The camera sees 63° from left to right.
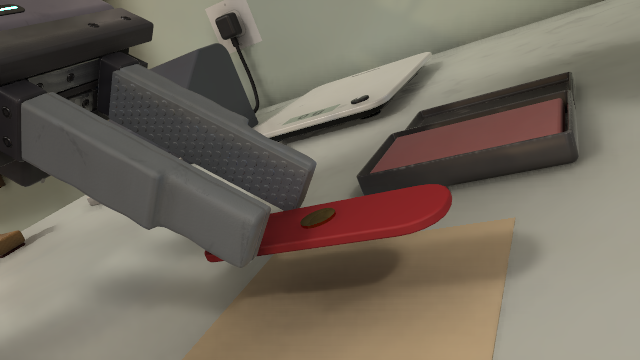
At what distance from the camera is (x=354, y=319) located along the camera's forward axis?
0.610 feet

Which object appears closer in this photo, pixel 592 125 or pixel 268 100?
pixel 592 125

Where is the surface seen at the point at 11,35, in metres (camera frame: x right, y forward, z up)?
(-0.119, 0.203, 0.056)

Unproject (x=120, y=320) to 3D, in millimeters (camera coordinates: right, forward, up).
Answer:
(-101, 264, -71)

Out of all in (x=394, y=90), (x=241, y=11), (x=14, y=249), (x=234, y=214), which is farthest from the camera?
(x=241, y=11)

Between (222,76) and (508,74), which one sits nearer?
(508,74)

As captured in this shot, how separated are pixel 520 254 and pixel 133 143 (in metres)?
0.14

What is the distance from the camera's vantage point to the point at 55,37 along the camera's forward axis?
0.696 ft

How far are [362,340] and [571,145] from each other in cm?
13.6

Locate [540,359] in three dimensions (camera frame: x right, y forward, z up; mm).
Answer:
(58, 138, -47)

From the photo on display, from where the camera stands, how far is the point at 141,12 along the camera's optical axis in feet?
2.93

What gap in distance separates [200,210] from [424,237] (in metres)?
0.10

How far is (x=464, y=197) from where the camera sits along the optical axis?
0.25m

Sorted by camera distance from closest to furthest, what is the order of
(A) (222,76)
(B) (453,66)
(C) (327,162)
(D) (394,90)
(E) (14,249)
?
1. (C) (327,162)
2. (D) (394,90)
3. (E) (14,249)
4. (B) (453,66)
5. (A) (222,76)

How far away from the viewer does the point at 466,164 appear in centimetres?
25.9

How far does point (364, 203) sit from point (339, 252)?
0.06 metres

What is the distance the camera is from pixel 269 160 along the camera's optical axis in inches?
8.42

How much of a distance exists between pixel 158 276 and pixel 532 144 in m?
0.21

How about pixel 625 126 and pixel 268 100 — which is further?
pixel 268 100

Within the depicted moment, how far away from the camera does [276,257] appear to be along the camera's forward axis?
264mm

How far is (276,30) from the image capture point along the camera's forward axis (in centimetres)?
80.9

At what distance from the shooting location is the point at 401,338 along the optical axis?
0.545 feet
